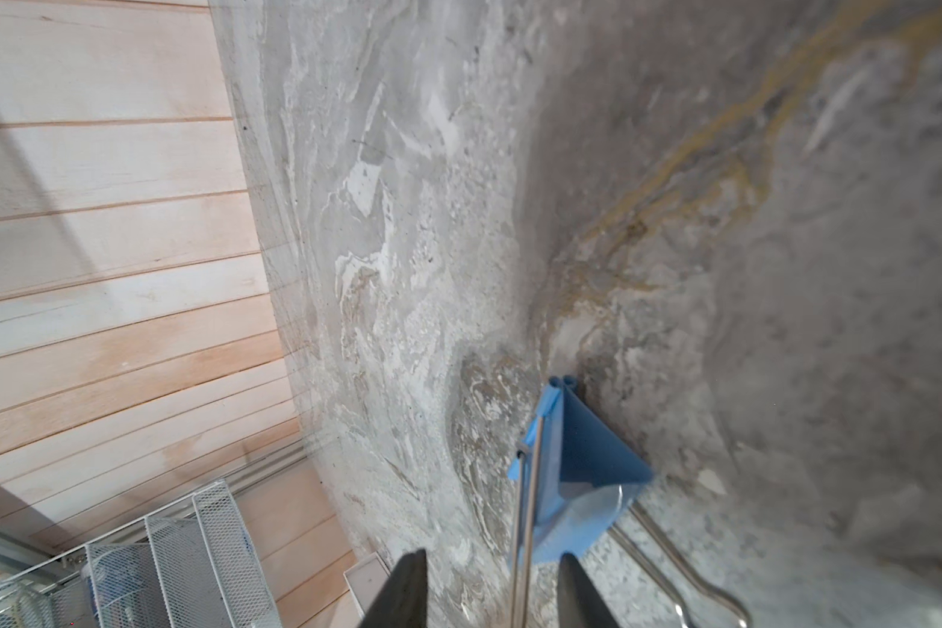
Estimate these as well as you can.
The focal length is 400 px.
How far is the sixth clip @ <587, 450> displaced vertically from the end effector's aim, in the end effector frame in millimeters? Answer in JSON. Count up as positive.

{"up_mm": 21}

How far is the sixth clip @ <587, 450> laterally from where the fingertips are in millimeters? Answer in JSON. Count right as positive.

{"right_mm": 23}

how far in front of the tool tip is the sixth clip @ <587, 450>, along the approach
Use millimeters. Answer in JSON.

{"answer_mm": 17}

